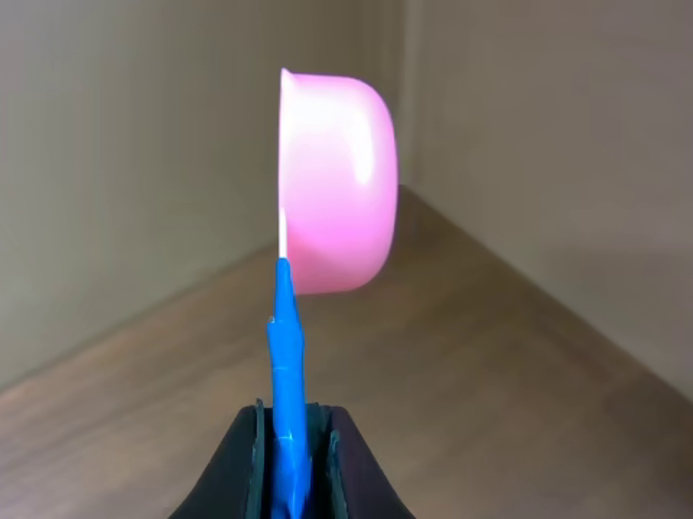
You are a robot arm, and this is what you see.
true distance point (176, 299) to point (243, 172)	18.7 cm
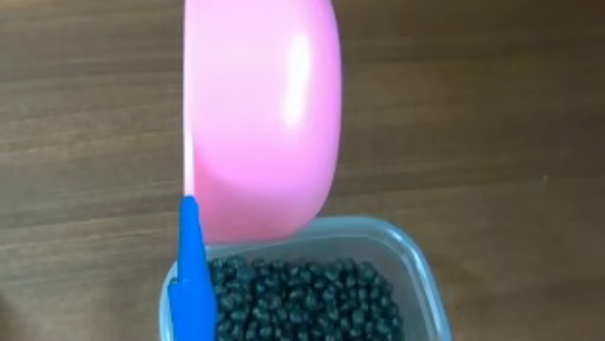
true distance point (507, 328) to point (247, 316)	19.4 cm
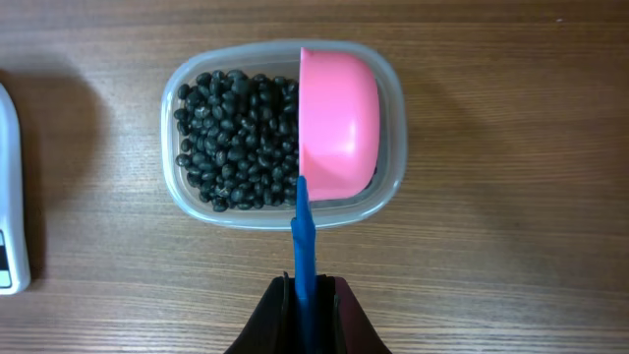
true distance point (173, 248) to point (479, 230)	26.8 cm
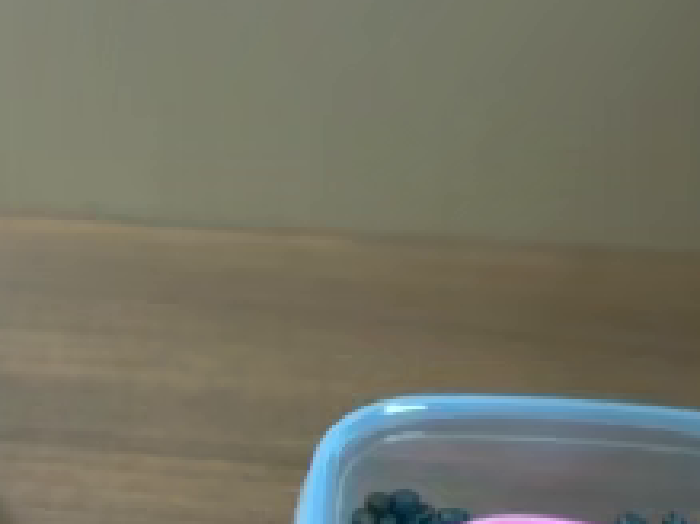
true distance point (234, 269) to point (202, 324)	6.6 cm
